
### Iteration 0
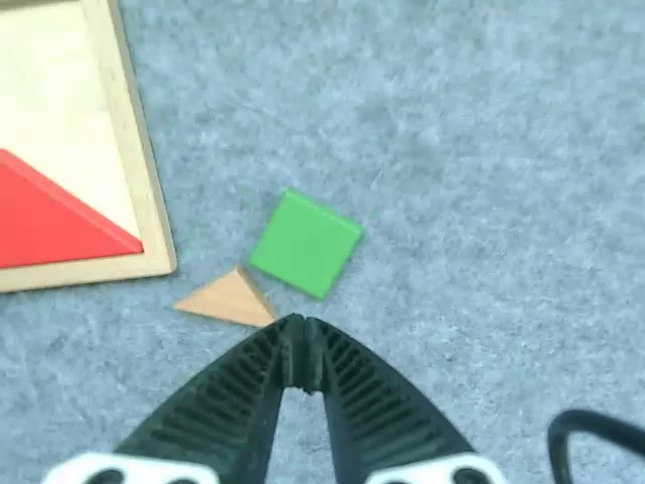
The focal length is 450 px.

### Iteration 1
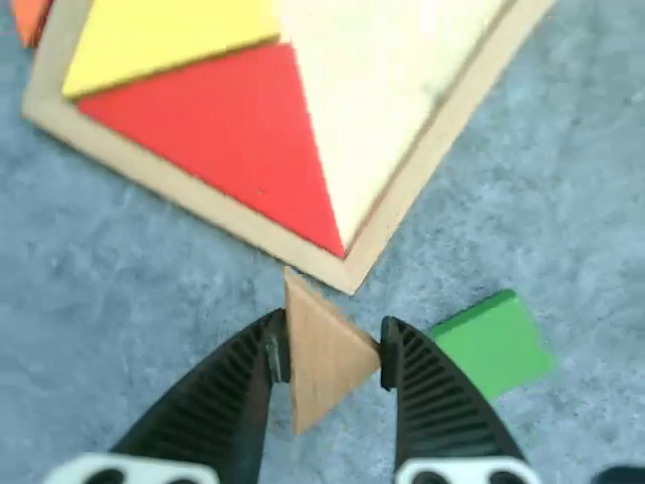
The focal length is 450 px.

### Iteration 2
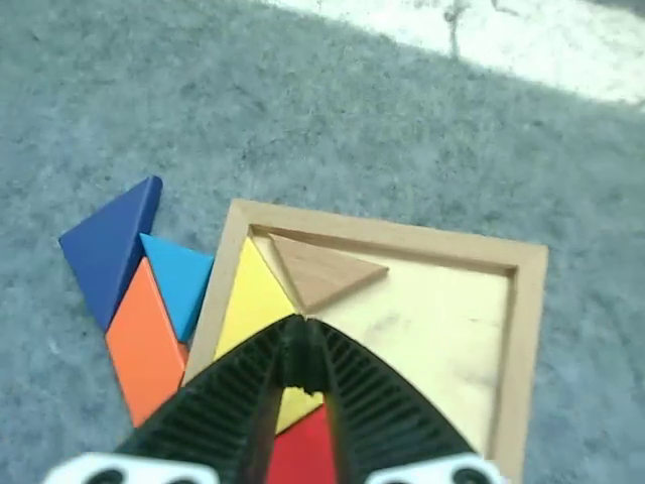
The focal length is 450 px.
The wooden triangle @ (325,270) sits 17 centimeters from the camera.
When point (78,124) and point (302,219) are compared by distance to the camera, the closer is point (302,219).
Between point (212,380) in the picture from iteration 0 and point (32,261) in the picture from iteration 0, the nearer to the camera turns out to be point (212,380) in the picture from iteration 0.
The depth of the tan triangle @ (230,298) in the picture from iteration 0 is 19 centimeters.
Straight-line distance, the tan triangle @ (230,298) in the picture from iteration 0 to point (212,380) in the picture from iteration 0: 10 centimeters.
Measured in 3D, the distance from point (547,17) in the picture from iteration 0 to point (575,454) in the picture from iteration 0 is 20 centimeters.
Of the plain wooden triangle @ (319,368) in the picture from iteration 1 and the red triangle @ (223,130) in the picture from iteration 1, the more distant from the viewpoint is the red triangle.
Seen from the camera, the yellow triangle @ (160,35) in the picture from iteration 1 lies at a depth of 13 centimeters.
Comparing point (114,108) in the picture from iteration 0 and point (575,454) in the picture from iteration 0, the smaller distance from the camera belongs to point (114,108) in the picture from iteration 0.
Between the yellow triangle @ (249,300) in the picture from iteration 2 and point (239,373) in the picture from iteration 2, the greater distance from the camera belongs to the yellow triangle @ (249,300) in the picture from iteration 2.
